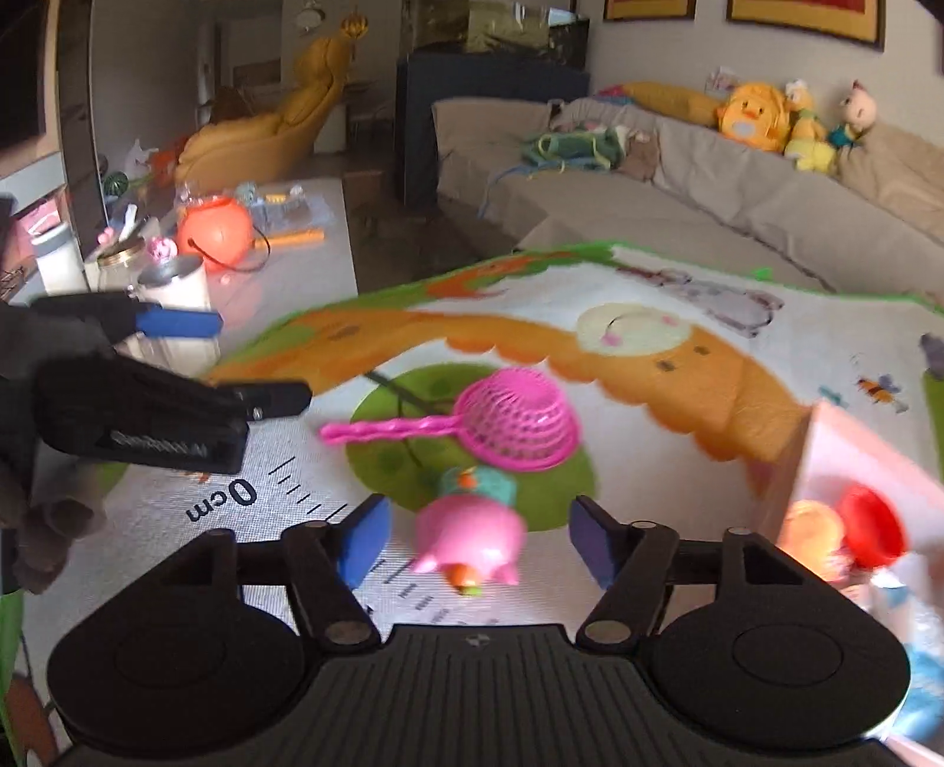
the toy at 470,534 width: 2.0 in
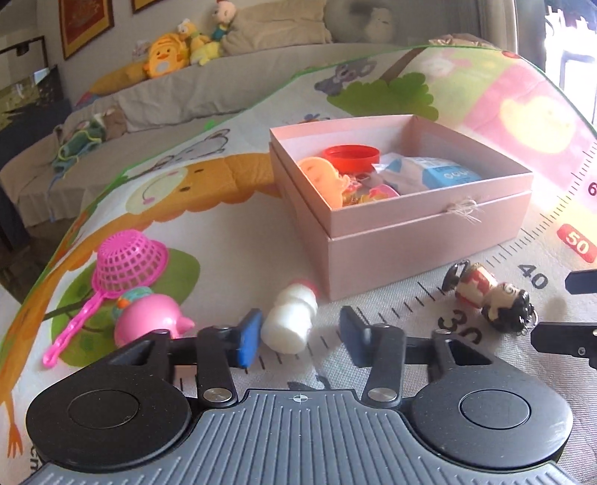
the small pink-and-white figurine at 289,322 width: 0.9 in
